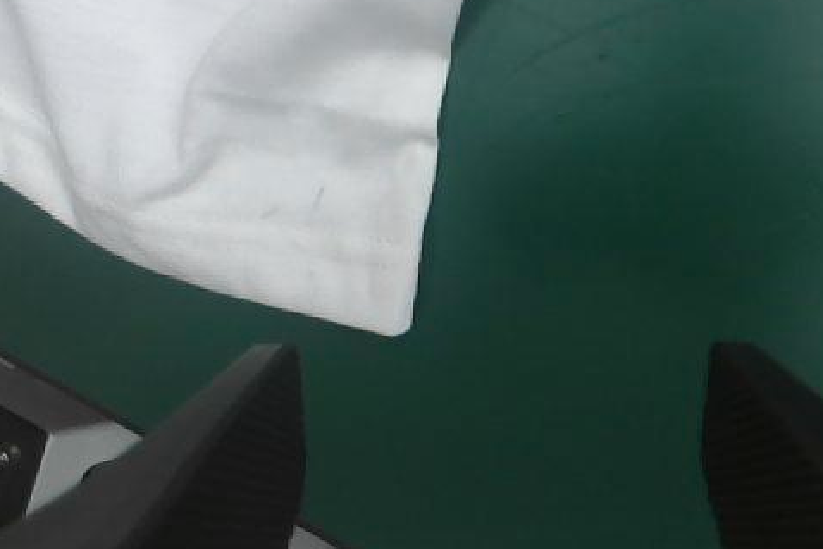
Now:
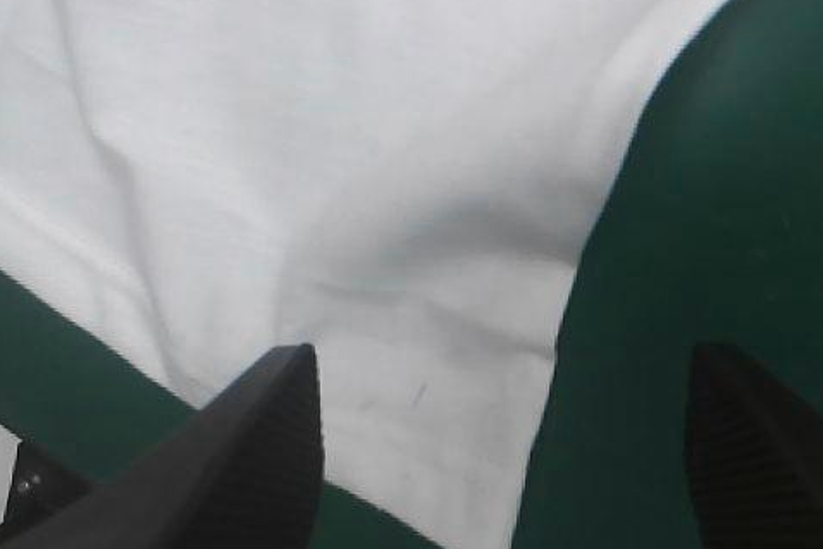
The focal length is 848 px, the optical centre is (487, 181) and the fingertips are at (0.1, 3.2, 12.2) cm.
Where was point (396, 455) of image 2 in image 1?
[302, 256]
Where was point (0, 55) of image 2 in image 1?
out of view
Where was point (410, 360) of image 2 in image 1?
[308, 166]
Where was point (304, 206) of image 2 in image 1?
[201, 33]
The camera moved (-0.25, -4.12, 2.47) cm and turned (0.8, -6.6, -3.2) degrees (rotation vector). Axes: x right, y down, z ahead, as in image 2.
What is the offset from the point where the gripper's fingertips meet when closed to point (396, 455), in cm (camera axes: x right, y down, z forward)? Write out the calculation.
In image 1: (302, 256)
Lens distortion: small
Corrected for the turn = (302, 256) rotated by (-0.8, 6.6, 3.2) degrees = (398, 259)
Parallax in y = 259 − 455 = -196 px
Pixels from centre = 259 − 181 = 78 px
Depth = (focal length × move down − pixels from centre × move ahead) / parallax = (848 × (-4.12) − 78 × 2.47) / (-196) = (-3493.76 − 192.66) / (-196) = -3686.42 / (-196) = 18.8 cm
Right of the camera = (x − centre x) × depth / focal length = (396 − 487) × 18.8 / 848 = -2.0 cm
Down from the camera = (y − centre y) × depth / focal length = (455 − 181) × 18.8 / 848 = 6.1 cm
From the fingertips = (right, down, depth) − fingertips = (-2.0, 6.1, 18.8) − (0.1, 3.2, 12.2) = (-2.1, 2.9, 6.6) cm
Would closing now pinch that exact spot? no
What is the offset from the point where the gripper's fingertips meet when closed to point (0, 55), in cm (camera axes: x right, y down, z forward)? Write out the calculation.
In image 1: out of view, so can't triangulate
Depth by eye ≈ 20.9 cm
Right of the camera ≈ -11.8 cm
Down from the camera ≈ -3.1 cm
From the fingertips = (right, down, depth) − fingertips = (-11.8, -3.1, 20.9) − (0.1, 3.2, 12.2) = (-11.9, -6.3, 8.7) cm
Would closing now pinch that exact spot? no
